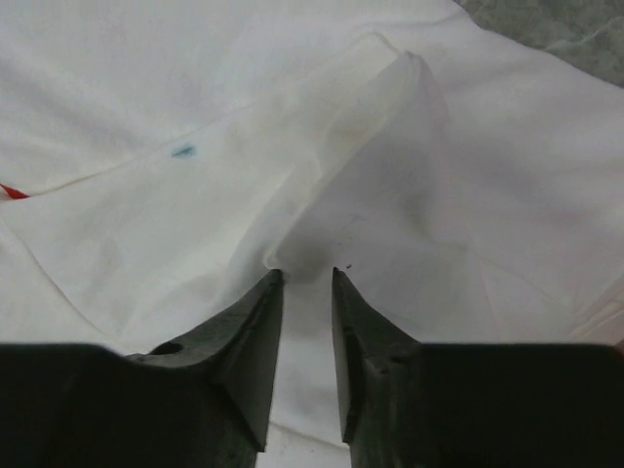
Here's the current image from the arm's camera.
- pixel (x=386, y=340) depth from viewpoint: 8 centimetres
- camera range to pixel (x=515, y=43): 14 centimetres
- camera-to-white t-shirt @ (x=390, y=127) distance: 14 centimetres
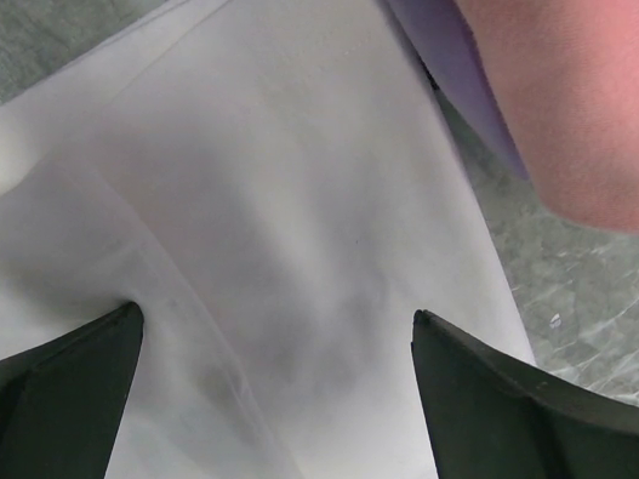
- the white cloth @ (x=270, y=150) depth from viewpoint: 14 centimetres
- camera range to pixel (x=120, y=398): 13 centimetres
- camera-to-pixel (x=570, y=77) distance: 9 centimetres
